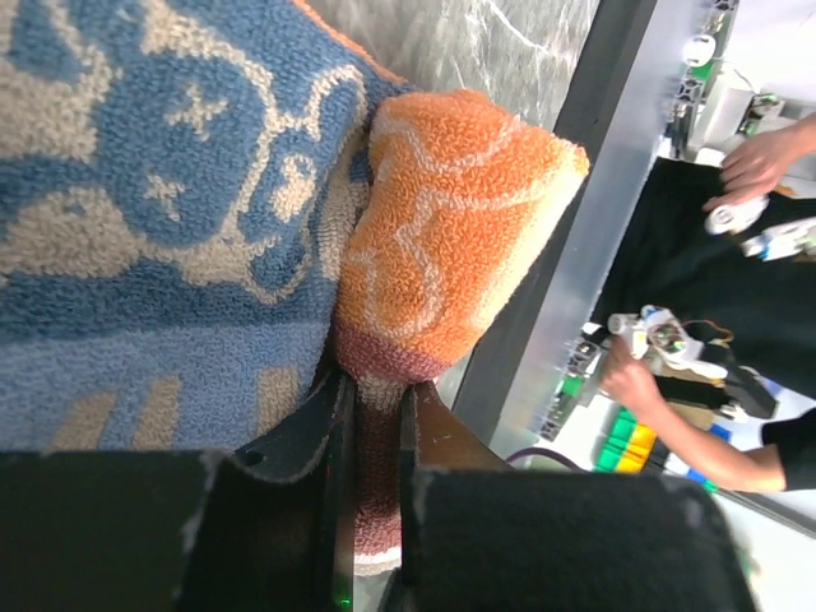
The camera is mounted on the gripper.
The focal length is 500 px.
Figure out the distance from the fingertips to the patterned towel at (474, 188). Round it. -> Around 0.07 metres
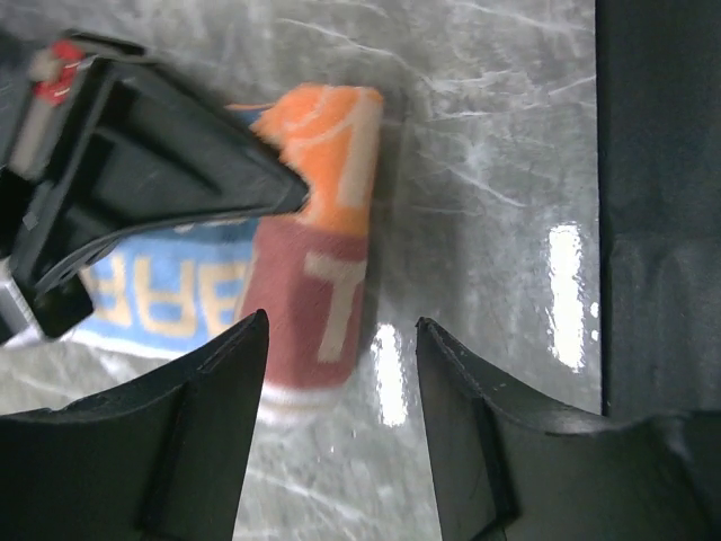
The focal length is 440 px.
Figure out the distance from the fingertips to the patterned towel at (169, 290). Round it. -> Around 0.13 metres
